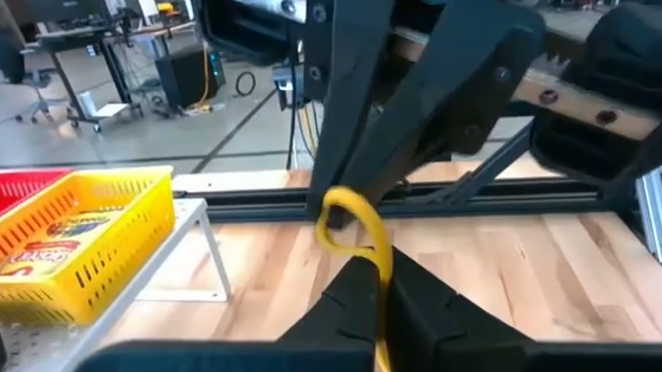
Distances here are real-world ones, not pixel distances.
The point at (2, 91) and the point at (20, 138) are 4.5 feet apart.
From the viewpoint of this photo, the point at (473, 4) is 0.4 feet away.
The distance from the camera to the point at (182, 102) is 13.3 feet.
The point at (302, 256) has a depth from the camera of 1.7 feet.
